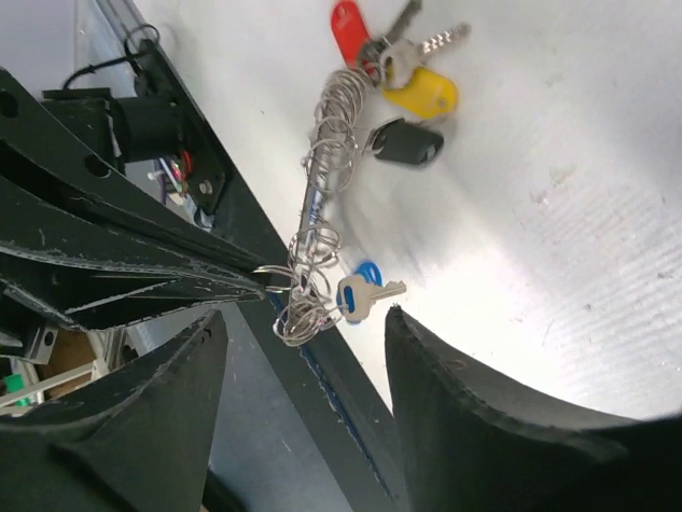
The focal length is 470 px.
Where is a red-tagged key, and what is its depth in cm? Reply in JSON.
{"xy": [347, 24], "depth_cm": 27.2}
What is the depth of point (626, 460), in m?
0.04
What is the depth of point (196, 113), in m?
0.45
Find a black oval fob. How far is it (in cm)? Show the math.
Pixel: (407, 144)
Edges: (374, 136), (441, 148)
Apparent span = √((441 - 374)² + (148 - 136)²) = 68 px
Actual span ≈ 3.7 cm
Distance from the camera = focal length · actual span / apparent span = 470 · 3.7 / 68 = 25.6 cm
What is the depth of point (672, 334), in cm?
19.1
